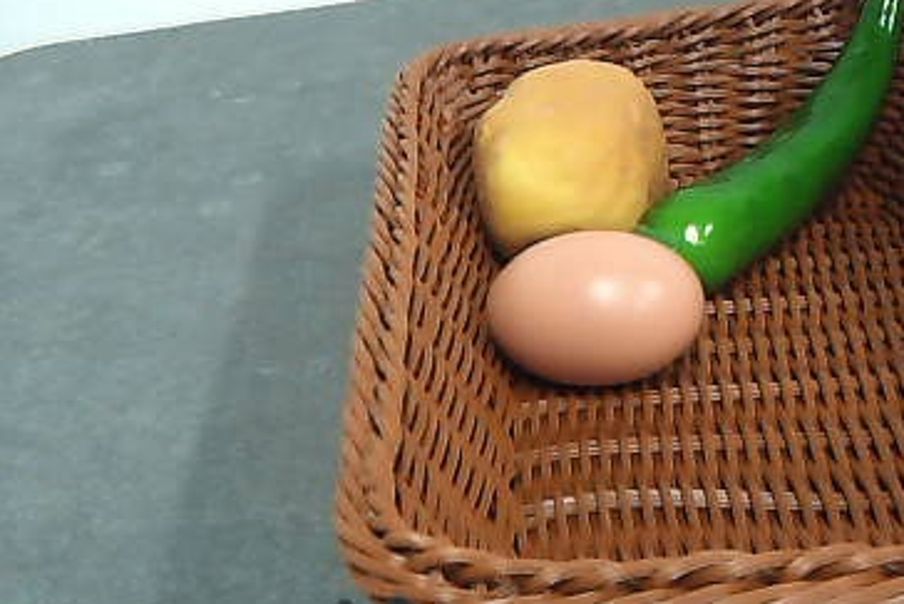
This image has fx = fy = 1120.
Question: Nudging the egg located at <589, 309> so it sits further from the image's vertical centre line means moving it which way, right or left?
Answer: Right.

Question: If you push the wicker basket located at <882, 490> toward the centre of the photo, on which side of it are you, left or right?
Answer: Right.

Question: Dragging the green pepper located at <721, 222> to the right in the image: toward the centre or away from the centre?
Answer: Away from the centre.

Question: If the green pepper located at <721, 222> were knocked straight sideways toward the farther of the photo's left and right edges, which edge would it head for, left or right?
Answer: Left.

